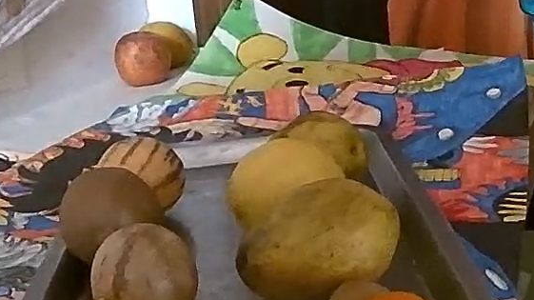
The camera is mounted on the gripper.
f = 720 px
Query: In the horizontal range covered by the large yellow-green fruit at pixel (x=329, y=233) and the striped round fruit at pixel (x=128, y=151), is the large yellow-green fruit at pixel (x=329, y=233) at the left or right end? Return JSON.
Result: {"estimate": "right"}
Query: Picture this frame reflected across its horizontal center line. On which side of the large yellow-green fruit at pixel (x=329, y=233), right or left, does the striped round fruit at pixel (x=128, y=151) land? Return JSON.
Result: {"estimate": "left"}
